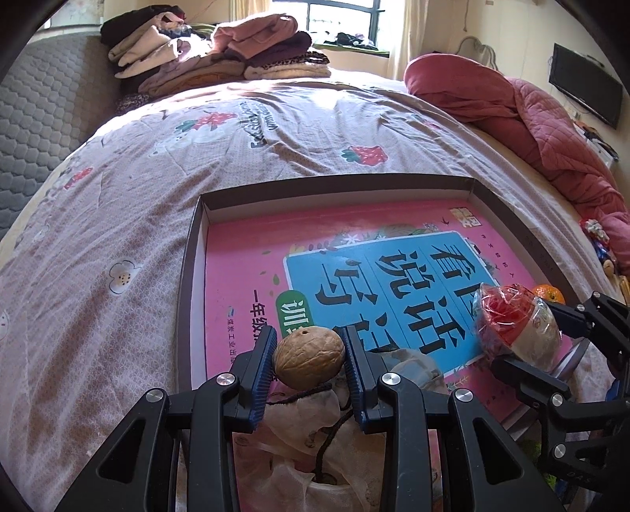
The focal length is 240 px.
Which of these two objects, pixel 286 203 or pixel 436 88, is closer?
pixel 286 203

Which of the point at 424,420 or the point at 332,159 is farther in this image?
the point at 332,159

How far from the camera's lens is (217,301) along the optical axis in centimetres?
14.8

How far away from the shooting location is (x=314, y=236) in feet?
0.620

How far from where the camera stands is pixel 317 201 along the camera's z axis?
207mm

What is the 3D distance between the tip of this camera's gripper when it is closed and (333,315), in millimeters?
22

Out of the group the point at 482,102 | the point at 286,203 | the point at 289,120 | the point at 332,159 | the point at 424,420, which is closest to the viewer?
the point at 424,420

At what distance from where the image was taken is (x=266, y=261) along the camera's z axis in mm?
171

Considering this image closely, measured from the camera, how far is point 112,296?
5.43 inches

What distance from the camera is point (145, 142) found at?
309 millimetres

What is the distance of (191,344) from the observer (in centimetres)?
11.2

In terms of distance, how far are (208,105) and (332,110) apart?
28.4cm

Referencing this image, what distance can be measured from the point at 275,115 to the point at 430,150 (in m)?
0.277

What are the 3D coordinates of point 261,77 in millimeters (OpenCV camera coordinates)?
(-204, -790, 750)

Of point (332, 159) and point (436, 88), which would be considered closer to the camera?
point (332, 159)

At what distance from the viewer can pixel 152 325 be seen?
13.3 cm

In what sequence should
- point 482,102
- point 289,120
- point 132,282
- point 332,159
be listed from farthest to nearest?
point 482,102 > point 289,120 > point 332,159 > point 132,282

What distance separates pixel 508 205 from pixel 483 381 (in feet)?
0.881

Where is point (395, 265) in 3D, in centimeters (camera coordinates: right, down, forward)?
(6.2, -0.3, 17.2)

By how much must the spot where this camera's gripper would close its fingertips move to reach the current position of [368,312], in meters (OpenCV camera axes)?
(0.036, -0.008, 0.016)

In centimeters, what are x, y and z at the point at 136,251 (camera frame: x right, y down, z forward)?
(-14.8, -1.6, 16.7)

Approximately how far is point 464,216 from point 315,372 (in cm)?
22.9

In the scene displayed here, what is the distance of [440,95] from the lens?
533 millimetres

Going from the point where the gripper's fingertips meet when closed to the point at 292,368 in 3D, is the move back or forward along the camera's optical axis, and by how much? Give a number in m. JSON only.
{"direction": "back", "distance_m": 0.037}

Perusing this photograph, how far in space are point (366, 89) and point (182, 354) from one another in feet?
2.557

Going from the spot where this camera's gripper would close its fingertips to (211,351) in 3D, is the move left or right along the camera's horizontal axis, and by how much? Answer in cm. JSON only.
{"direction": "left", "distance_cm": 5.7}

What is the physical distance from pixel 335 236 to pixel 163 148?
31.1 cm
